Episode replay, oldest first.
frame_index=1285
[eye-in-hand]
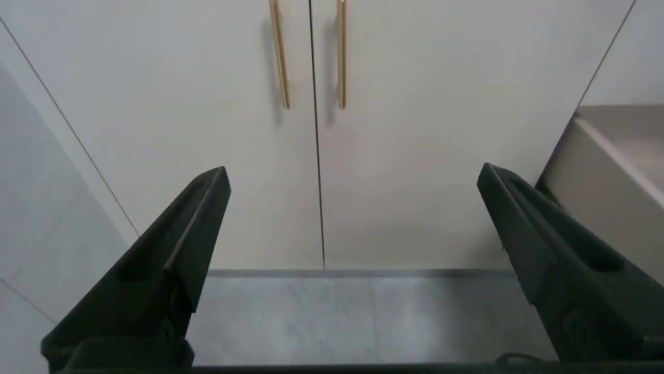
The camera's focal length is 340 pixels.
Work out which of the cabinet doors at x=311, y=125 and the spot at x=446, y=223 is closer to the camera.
The cabinet doors at x=311, y=125 is nearer.

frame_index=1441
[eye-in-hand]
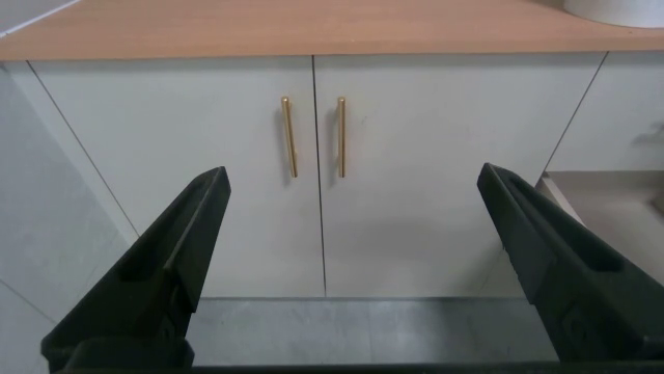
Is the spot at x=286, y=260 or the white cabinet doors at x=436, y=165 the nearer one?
The white cabinet doors at x=436, y=165.

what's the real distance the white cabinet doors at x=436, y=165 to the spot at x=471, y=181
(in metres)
approx 0.084 metres

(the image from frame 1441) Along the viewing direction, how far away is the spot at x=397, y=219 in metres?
I'd say 0.719 metres.

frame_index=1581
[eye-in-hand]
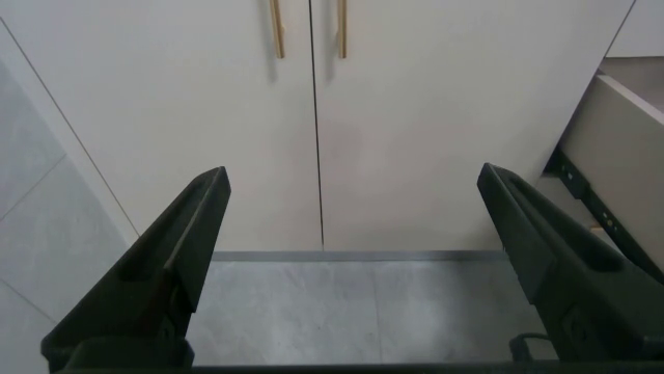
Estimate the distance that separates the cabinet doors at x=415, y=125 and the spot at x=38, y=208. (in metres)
Around 0.635 metres.

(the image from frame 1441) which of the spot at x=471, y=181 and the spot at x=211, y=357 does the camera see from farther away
The spot at x=211, y=357, by depth.

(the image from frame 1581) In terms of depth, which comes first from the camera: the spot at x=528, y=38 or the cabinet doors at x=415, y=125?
Closer: the spot at x=528, y=38

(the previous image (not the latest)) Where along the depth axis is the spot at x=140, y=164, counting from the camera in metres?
About 0.608 metres.

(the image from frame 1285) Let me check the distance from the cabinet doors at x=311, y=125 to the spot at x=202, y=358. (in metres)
I'd say 0.626 metres.

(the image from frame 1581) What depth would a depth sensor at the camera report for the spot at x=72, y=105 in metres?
0.531 metres from the camera.

